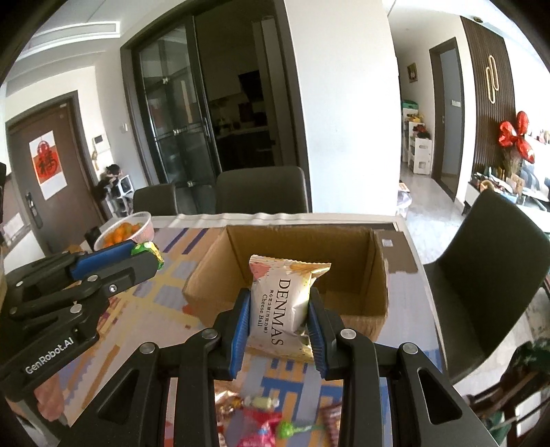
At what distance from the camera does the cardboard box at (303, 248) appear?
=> About 32.1 centimetres.
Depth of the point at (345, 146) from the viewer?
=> About 115.7 centimetres.
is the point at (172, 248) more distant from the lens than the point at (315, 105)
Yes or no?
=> No.
